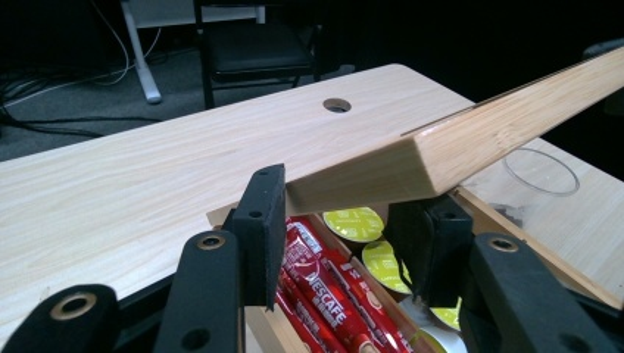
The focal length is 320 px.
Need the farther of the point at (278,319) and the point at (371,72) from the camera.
point at (371,72)
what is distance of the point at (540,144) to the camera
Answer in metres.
0.524
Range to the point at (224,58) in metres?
1.130
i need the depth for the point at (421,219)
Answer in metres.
0.077
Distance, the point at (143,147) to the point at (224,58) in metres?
0.803
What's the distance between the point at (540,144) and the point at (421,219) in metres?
0.572
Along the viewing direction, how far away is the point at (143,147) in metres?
0.429
